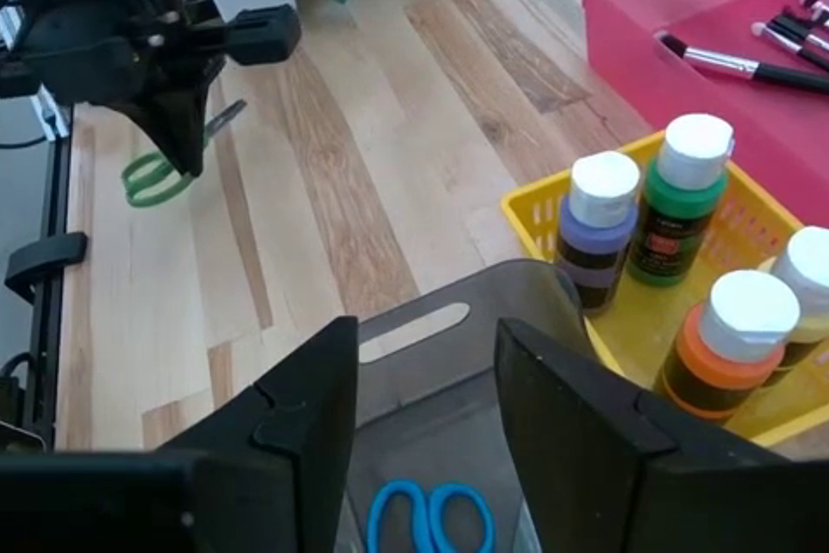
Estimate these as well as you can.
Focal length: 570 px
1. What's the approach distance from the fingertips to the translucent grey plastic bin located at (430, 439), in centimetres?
14 cm
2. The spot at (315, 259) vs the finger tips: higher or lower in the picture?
Higher
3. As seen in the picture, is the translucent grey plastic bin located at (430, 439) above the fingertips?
No
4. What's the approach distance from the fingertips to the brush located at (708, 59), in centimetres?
31 cm
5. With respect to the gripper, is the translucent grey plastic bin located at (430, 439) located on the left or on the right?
Right
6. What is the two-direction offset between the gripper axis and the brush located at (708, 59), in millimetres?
220 mm right and 38 mm up
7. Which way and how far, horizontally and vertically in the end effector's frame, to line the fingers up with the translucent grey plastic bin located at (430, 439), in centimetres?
2 cm right and 14 cm down
